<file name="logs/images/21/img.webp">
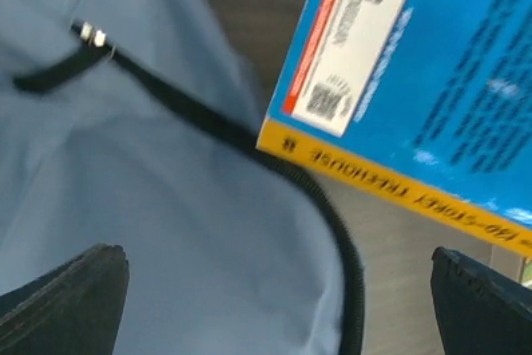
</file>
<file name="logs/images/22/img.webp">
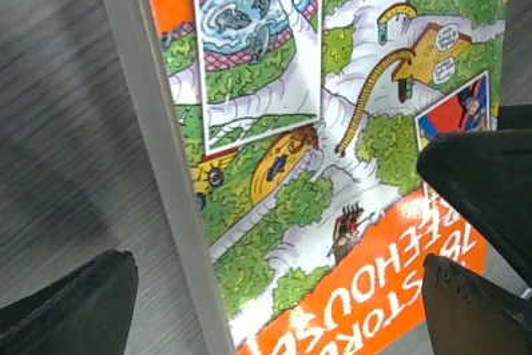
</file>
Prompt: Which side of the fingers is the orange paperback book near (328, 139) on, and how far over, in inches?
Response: 0.6 inches right

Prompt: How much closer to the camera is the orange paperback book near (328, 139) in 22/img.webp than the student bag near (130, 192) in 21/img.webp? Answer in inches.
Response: 3.4 inches

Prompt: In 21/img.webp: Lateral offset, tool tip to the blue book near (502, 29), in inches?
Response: 3.1 inches right

